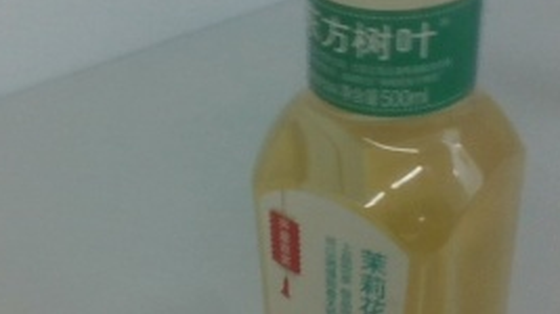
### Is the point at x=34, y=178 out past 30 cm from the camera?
yes

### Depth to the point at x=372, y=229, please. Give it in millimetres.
223

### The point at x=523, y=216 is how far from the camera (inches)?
16.8

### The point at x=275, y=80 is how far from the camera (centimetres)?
53.6

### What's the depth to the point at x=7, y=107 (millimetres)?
526

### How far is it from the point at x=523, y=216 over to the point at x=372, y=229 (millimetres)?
221

